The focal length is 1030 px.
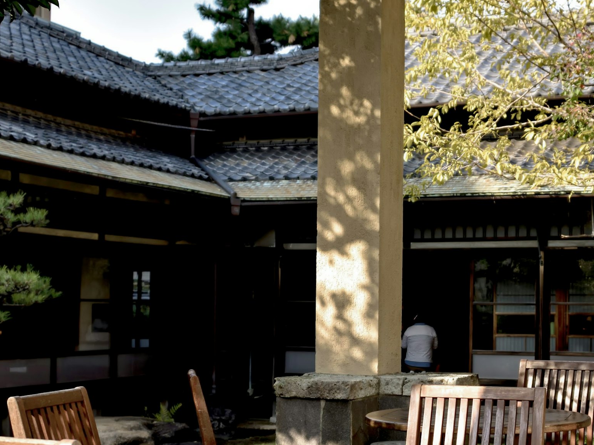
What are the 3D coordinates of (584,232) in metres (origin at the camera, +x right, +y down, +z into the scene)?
(3.11, 0.10, 10.93)

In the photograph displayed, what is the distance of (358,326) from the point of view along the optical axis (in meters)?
5.50

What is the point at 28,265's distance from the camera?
8256mm

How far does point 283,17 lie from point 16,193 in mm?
14356

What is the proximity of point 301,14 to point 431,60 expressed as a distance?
48.9 feet

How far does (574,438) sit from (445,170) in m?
4.02

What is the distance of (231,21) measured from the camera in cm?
2310

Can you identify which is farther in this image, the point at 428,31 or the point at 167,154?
the point at 167,154

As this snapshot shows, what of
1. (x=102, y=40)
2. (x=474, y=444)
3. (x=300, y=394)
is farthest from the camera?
(x=102, y=40)

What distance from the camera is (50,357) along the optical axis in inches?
439

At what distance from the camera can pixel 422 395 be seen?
382cm

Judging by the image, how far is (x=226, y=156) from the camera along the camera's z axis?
45.5 ft

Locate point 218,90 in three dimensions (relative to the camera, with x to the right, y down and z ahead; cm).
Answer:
(-108, -184, 1494)

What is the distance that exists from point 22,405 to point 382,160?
113 inches

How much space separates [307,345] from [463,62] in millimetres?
5476

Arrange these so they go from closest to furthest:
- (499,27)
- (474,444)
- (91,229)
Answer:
1. (474,444)
2. (499,27)
3. (91,229)

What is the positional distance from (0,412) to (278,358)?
13.4ft

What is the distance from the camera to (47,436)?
3152mm

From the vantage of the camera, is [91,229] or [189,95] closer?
[91,229]

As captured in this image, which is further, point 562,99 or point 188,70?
point 188,70

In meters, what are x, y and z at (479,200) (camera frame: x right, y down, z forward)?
(1.94, -0.24, 10.86)

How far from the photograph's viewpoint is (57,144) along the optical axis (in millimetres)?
10586

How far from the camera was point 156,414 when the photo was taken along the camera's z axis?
11825 mm
